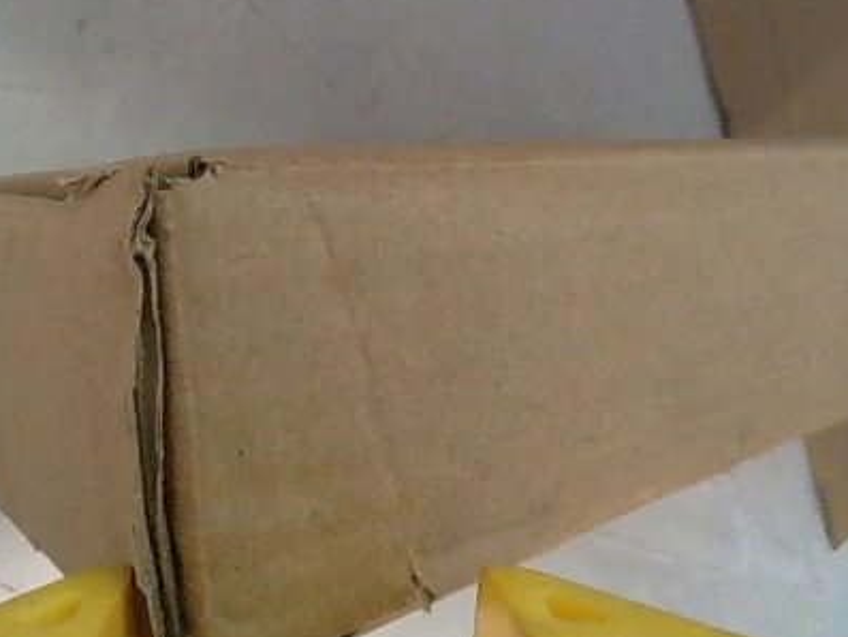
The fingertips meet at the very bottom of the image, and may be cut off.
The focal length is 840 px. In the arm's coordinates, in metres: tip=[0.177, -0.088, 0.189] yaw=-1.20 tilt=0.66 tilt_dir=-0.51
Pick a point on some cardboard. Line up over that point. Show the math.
Cardboard: pixel (304, 383)
Where the gripper would land: (315, 613)
Error right in the picture ≈ -0.003 m
Error up in the picture ≈ 0.026 m
Picture right, in the arm's axes = (cos(yaw), sin(yaw)) = (cos(-1.20), sin(-1.20)) = (0.362, -0.932)
Picture up, in the arm's axes = (-sin(yaw), cos(yaw)) = (0.932, 0.362)
Move = error right * picture right + error up * picture up = -0.003 * (0.362, -0.932) + 0.026 * (0.932, 0.362) = (0.023, 0.012) m
Goal = tip + move = (0.177, -0.088) + (0.023, 0.012) = (0.200, -0.076) m
Length of the move = sqrt(0.023^2 + 0.012^2) = 0.026 m
Lined up already (within 0.02 m)? 0.026 >= 0.02, so no
